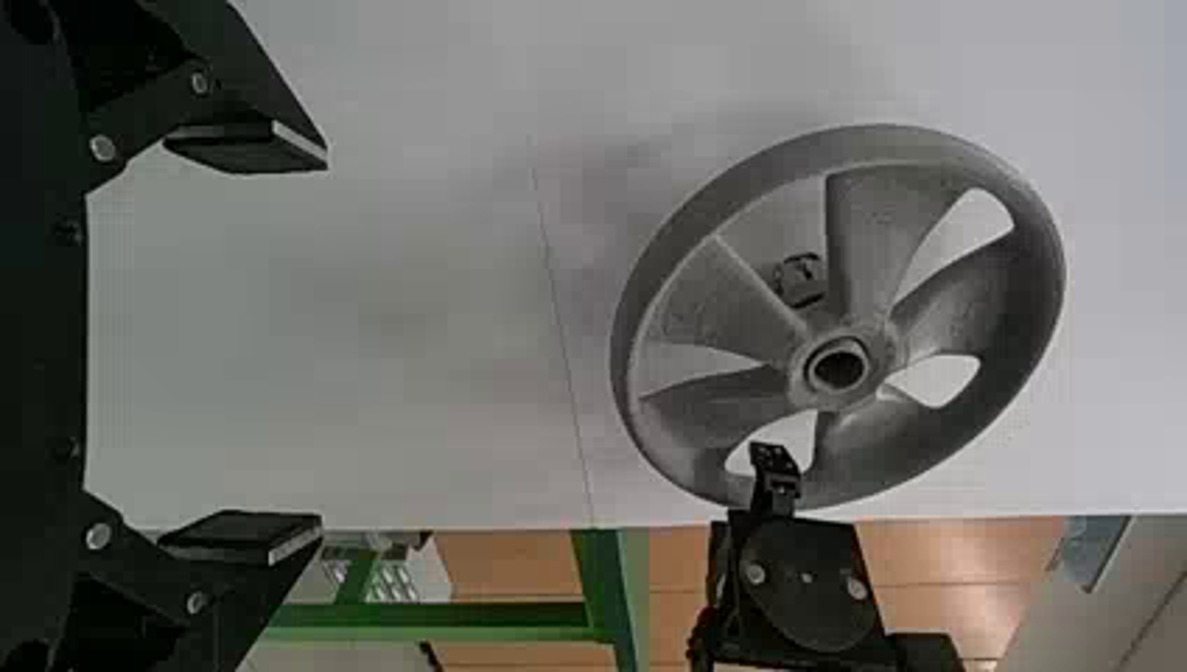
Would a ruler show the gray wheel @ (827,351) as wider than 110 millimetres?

Yes.

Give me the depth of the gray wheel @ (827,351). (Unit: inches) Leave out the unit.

14.7

